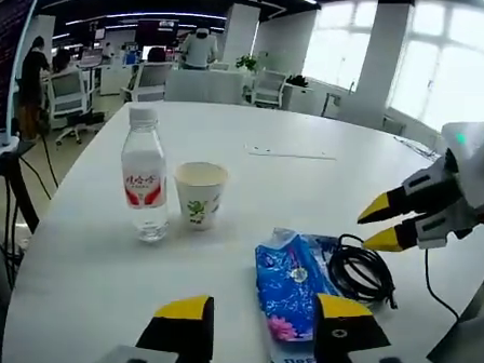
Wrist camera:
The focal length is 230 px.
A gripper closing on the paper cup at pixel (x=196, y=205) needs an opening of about 5.6 cm.
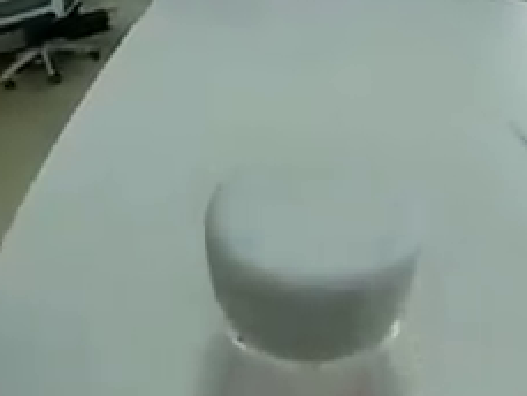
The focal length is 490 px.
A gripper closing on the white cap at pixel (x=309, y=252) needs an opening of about 2.7 cm.
